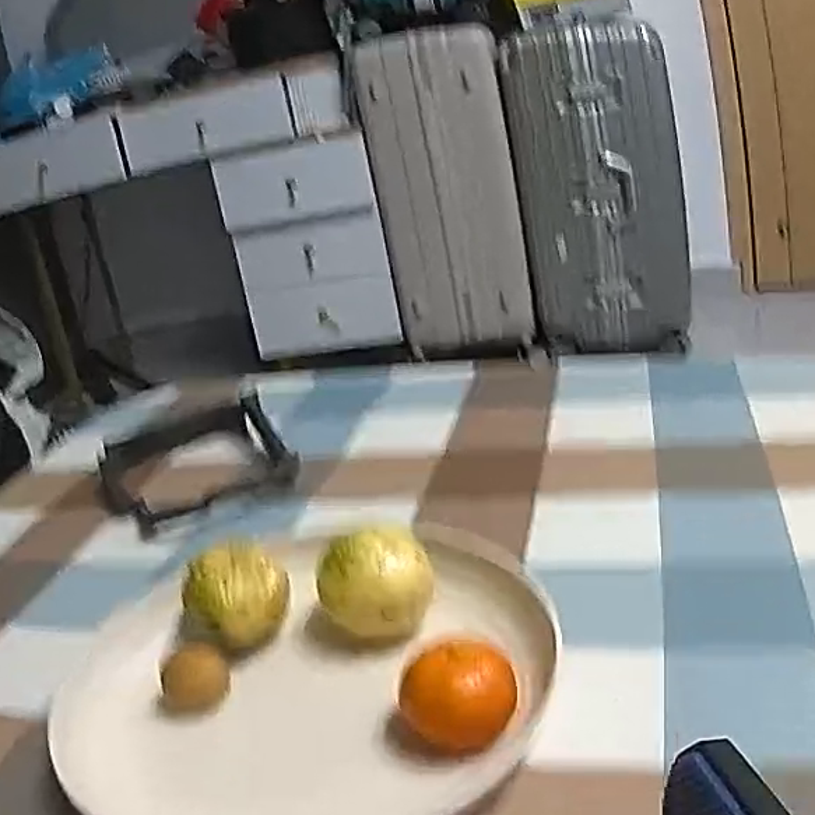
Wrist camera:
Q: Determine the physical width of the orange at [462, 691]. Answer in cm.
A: 4.1 cm
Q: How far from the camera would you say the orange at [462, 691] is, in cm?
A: 28.0 cm
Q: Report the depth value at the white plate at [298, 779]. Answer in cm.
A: 30.0 cm
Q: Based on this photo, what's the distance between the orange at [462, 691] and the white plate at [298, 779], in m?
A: 0.069 m
